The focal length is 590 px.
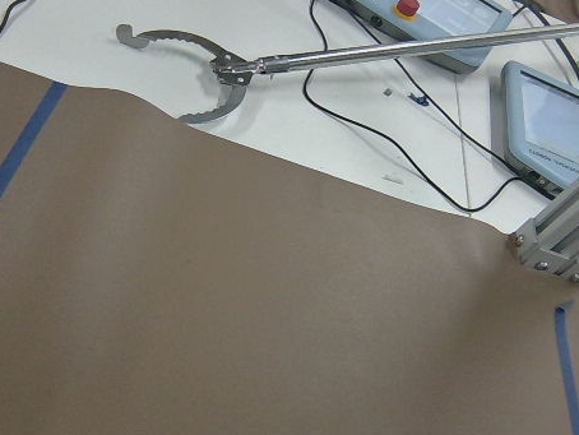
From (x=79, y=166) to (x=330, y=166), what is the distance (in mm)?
302

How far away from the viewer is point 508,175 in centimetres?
72.1

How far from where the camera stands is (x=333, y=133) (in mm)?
661

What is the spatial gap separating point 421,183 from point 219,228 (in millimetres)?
333

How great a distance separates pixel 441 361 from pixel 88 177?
257mm

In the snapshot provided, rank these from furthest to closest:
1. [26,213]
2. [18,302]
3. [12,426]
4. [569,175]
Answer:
[569,175]
[26,213]
[18,302]
[12,426]

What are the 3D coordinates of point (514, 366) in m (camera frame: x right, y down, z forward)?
(0.154, 0.102, 0.405)

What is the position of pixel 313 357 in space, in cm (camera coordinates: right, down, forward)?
(1.4, 8.4, 35.5)

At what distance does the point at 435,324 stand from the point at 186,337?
0.564 feet

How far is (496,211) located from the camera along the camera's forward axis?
670mm

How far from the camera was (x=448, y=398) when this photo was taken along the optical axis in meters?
0.37

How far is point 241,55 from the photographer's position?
27.19 inches

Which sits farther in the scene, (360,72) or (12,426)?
(360,72)

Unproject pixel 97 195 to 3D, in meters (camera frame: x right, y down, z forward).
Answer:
(-0.121, -0.014, 0.374)

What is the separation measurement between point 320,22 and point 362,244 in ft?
1.51

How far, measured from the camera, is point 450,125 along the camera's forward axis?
2.454 ft

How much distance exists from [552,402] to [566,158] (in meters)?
0.43

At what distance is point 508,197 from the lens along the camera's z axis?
2.277 feet

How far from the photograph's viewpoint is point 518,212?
26.87 inches

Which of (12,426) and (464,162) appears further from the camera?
(464,162)

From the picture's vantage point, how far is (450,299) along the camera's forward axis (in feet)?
1.39

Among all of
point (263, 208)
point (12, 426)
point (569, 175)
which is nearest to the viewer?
point (12, 426)

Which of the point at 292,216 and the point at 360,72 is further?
the point at 360,72
